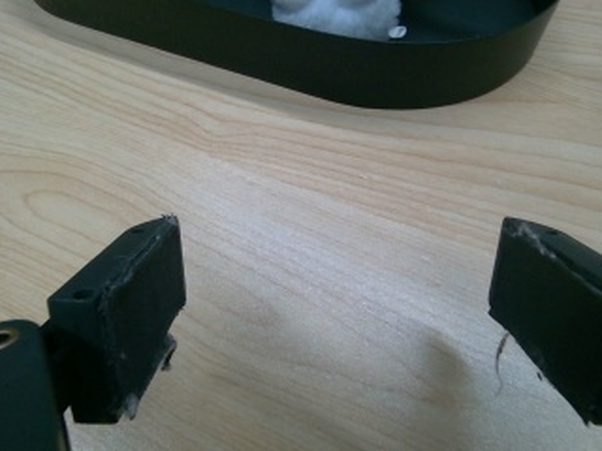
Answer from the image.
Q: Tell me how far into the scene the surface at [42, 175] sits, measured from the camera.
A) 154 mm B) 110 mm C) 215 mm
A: A)
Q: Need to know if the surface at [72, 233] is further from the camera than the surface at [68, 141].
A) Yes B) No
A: B)
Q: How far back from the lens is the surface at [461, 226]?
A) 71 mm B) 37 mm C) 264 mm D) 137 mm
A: D)
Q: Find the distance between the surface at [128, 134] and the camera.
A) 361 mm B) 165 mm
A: B)
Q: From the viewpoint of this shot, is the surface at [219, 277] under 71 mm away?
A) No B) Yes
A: A)
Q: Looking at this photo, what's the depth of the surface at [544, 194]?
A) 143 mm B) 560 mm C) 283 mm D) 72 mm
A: A)
